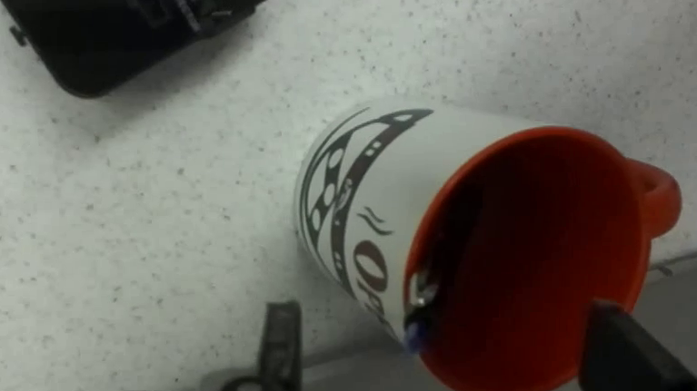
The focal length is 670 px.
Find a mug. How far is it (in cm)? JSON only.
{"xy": [482, 212], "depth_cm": 25.0}
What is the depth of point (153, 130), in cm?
23.5
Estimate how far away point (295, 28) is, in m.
0.24
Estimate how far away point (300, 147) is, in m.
0.26
